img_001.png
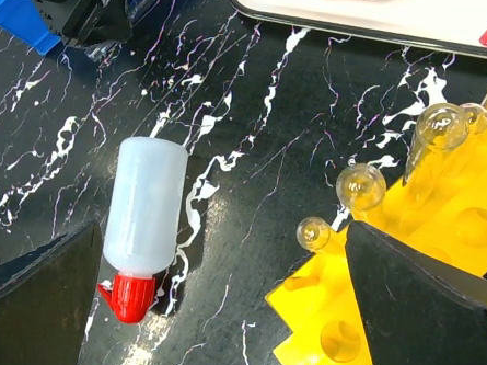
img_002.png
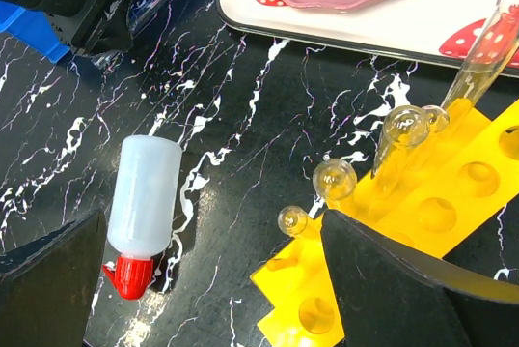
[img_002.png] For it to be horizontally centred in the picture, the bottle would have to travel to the right.
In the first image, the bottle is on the left.
